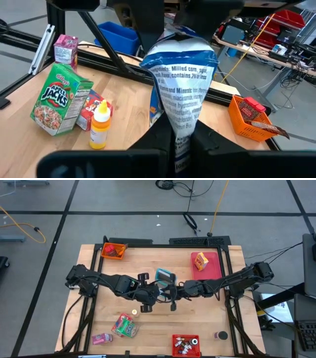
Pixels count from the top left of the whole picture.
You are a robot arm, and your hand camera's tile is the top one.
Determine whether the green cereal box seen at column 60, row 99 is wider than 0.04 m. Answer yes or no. Yes.
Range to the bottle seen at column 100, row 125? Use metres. 0.280
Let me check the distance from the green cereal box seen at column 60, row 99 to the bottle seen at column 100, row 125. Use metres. 0.092
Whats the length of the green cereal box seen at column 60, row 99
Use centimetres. 12.5
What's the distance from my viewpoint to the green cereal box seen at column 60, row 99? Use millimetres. 295
